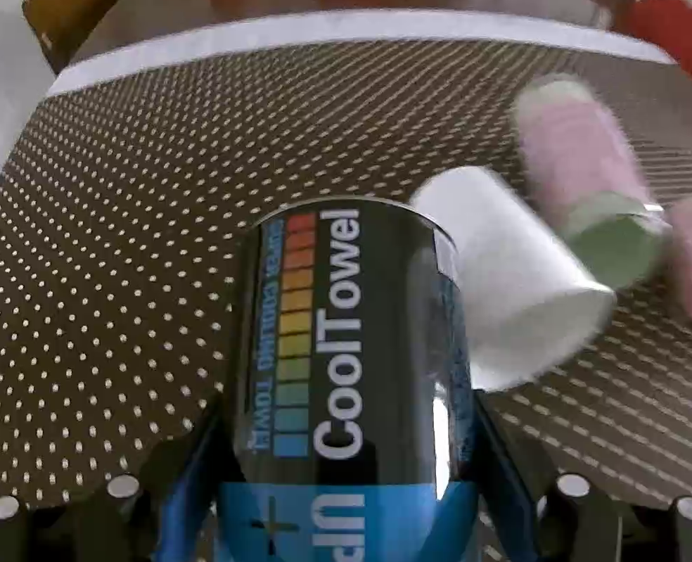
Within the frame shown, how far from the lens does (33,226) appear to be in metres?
0.252

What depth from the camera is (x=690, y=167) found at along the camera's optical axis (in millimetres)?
297

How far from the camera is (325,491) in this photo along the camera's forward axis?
7.2 cm

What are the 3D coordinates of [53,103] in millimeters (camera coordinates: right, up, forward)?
(-303, 187, 346)

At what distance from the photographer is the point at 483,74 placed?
1.157 feet

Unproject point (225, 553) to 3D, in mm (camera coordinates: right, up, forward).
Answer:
(-25, -57, 75)

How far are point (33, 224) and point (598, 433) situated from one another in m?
0.376

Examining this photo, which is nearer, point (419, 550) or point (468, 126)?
point (419, 550)

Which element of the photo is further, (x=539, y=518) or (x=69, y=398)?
(x=69, y=398)

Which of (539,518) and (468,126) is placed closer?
(539,518)

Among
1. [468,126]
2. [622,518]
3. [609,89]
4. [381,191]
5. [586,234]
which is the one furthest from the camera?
[609,89]

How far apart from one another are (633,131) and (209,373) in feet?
1.306

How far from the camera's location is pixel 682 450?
0.546 ft

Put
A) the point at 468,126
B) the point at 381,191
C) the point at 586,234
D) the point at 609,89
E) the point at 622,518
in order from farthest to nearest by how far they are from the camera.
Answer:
the point at 609,89 → the point at 468,126 → the point at 381,191 → the point at 586,234 → the point at 622,518

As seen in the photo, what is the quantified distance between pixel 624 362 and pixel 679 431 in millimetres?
54

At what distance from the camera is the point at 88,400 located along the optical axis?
18.4 cm

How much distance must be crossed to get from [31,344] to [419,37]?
43.1 cm

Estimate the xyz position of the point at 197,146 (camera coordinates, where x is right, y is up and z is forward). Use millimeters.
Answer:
(-107, 97, 289)

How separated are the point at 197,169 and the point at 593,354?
0.269 meters

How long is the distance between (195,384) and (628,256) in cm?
21.9

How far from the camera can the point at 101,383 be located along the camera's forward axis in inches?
7.44

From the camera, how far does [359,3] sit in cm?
45.3

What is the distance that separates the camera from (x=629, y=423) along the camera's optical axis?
0.584 ft
